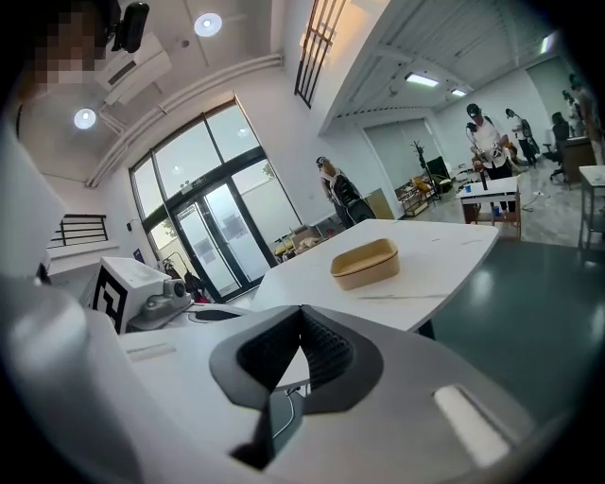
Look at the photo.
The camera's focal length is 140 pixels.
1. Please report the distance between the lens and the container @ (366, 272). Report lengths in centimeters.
about 29.7 cm
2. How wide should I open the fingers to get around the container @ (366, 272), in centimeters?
about 15.2 cm
